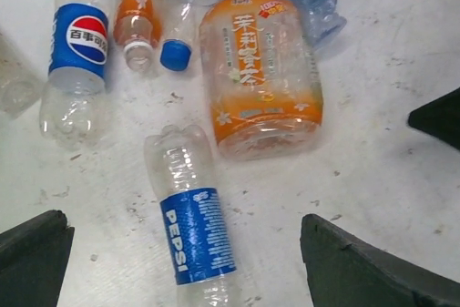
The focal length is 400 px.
If the aim is to nudge the Pepsi bottle at (74, 102) so it ends up further from the cap at (175, 52), should the gripper contact the Pepsi bottle at (74, 102) on its right or left side from the camera's perspective?
Answer:
right
Pushing the orange crushed bottle at (261, 75) over toward the Pepsi bottle at (74, 102): right or left, camera view?
Answer:
left
